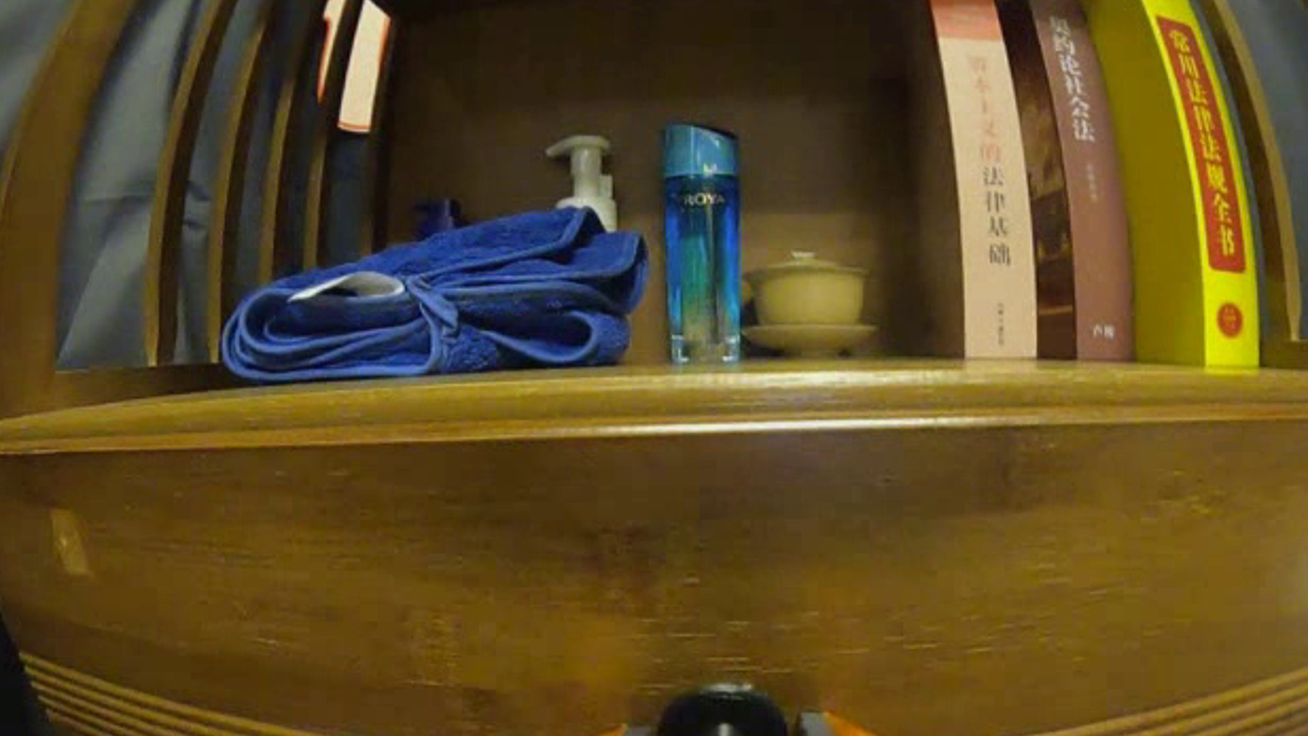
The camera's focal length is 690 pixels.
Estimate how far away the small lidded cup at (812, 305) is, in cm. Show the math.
True size ≈ 7.5 cm
Opposite edges: (750, 303), (864, 307)
Size in the image = √((864 - 750)² + (307 - 303)²) = 114 px
Distance from the camera = focal length × true size / size in the image = 690 × 7.5 / 114 = 45.4 cm
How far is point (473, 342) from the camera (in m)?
0.265
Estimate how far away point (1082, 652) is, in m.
0.150
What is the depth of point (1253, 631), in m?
0.151
